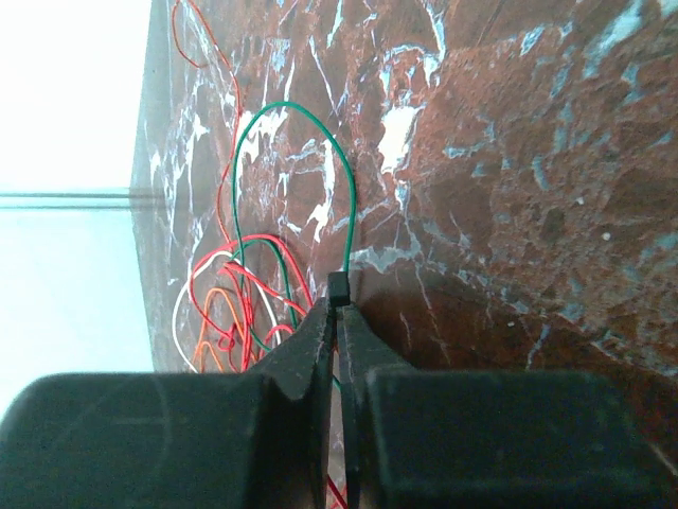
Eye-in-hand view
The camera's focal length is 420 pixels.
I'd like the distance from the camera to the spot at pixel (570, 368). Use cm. 8.5 centimeters.
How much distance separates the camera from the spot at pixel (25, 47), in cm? 45.2 centimeters.
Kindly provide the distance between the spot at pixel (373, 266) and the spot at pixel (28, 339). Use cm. 64.3 centimeters.
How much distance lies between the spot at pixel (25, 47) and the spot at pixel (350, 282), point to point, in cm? 52.0 centimeters.
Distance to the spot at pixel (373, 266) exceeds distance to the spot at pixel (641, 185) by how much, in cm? 6.7 centimeters.
